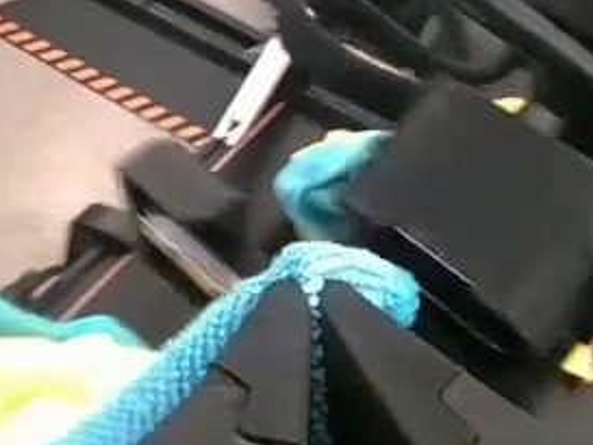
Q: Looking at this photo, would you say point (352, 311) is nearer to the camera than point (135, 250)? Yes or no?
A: Yes.
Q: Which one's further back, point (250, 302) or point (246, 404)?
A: point (250, 302)
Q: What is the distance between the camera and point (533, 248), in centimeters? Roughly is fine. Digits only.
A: 14
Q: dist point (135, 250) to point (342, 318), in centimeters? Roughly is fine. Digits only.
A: 37
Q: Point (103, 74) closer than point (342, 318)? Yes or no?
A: No.
